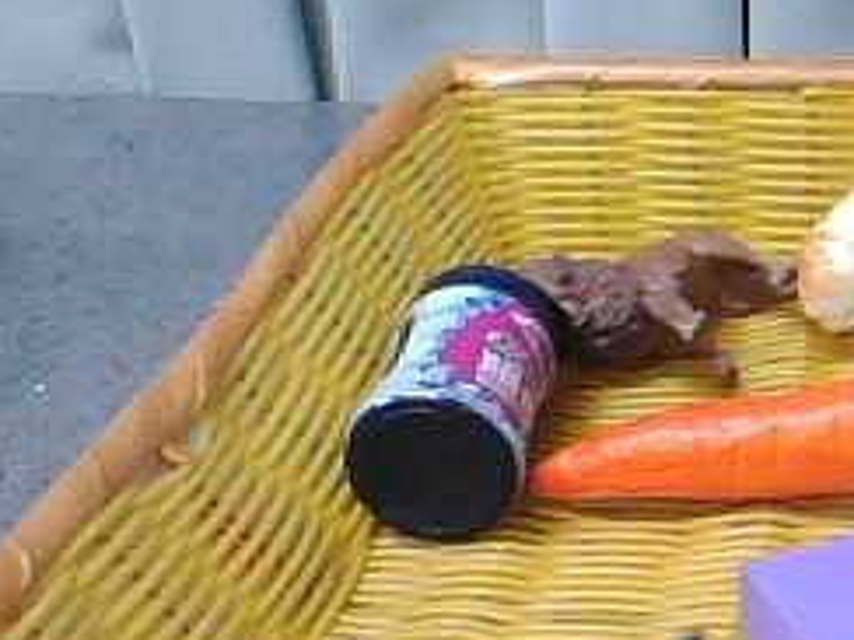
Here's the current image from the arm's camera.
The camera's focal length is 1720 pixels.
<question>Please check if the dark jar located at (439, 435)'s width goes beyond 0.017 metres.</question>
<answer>Yes</answer>
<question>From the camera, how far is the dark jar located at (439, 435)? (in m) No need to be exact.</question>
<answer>0.44 metres</answer>
